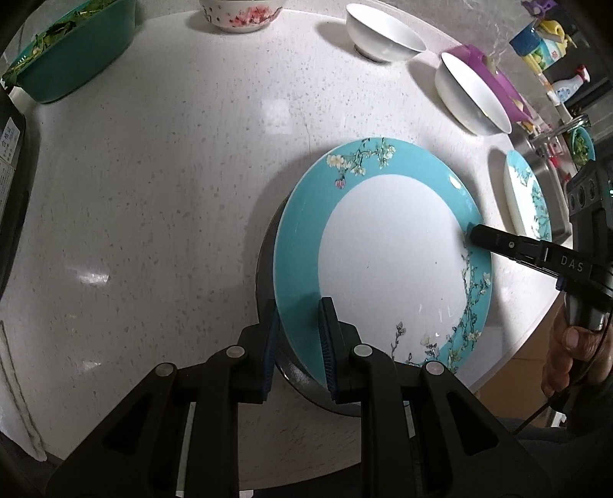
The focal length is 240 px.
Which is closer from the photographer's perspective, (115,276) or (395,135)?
(115,276)

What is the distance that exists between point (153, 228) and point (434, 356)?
22.1 centimetres

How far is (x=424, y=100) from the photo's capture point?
24.0 centimetres

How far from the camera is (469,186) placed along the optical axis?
8.79 inches

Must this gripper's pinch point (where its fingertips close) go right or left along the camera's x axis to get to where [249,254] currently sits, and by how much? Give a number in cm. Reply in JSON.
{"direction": "left", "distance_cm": 3.2}

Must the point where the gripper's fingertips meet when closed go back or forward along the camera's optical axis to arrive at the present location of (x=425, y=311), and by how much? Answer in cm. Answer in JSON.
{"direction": "forward", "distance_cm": 2.3}

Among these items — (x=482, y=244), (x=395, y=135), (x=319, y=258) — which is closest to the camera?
(x=319, y=258)

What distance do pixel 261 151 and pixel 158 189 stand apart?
0.081m

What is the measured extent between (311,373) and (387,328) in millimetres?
62

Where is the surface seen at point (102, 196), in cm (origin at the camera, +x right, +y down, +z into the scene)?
(-14.7, -3.7, 12.9)

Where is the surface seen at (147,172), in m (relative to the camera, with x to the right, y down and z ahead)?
(-0.110, -0.054, 0.141)

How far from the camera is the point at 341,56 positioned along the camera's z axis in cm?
21.8

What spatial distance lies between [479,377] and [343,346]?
0.784 feet

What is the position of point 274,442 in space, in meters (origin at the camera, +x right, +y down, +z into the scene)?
(-0.018, 0.139, 0.125)

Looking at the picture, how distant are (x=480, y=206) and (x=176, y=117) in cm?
33.3

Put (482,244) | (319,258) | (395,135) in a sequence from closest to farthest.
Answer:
(319,258) < (482,244) < (395,135)

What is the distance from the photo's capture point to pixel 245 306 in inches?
5.58

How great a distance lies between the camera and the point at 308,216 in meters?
0.137

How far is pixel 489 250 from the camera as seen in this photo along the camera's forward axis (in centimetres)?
15.7

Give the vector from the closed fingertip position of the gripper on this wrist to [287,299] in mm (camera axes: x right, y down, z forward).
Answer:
(-6, -7, -10)

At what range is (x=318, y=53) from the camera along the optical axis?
209 mm

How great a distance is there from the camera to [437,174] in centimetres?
16.7

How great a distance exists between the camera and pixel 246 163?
0.525 ft

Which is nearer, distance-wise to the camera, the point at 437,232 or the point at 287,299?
the point at 287,299

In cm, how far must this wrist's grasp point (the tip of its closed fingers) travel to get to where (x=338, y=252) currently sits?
4.1

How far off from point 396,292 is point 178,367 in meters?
0.153
